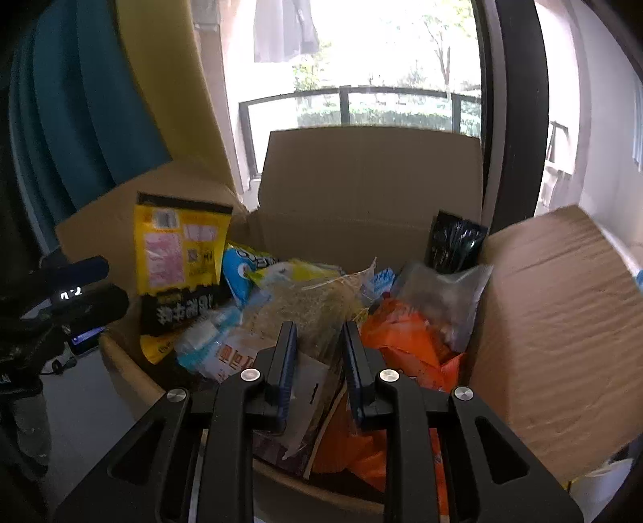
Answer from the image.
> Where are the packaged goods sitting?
The packaged goods are inside an open cardboard box.
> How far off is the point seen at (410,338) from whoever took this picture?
13.0 cm from the camera.
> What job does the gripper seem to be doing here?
It seems to be reaching into the box, probably to pick up or place one of the packages.
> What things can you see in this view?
I can see a black gripper, an open cardboard box full of colourful packages, blue and yellow curtains, and a bright window with a railing and greenery outside.
